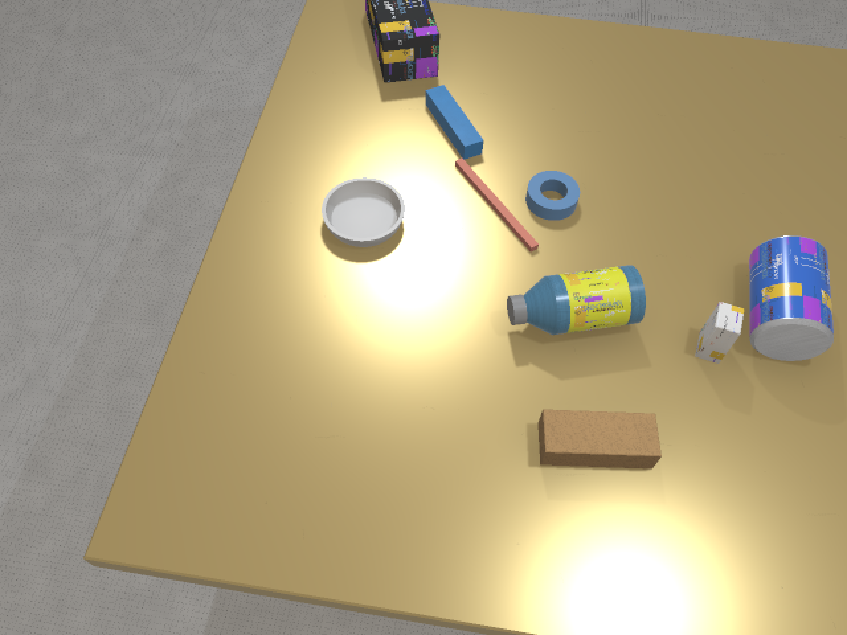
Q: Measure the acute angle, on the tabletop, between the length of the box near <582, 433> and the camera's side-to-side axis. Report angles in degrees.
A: 2°.
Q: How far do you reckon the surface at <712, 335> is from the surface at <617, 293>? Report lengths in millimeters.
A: 100 mm.
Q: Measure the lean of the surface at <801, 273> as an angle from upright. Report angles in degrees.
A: 84°.
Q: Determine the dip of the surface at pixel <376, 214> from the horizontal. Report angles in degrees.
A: 0°.
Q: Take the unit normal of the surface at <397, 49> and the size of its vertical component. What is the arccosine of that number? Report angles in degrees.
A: 90°.
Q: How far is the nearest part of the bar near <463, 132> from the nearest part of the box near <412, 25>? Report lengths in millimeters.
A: 42 mm.
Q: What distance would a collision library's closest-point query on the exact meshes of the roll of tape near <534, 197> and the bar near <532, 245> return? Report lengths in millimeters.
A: 26 mm.
